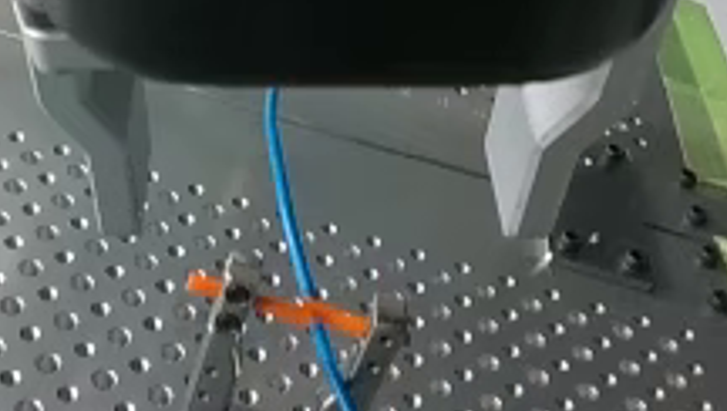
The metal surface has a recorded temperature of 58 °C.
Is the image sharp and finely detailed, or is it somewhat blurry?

The image is somewhat blurry and lacks fine detail.

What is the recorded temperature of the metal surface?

It is 58 °C.

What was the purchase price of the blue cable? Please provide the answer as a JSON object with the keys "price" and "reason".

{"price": null, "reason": "The purchase price cannot be determined from the photo."}

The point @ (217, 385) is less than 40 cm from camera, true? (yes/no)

Yes

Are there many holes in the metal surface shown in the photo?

Yes, the metal surface has many holes in it.

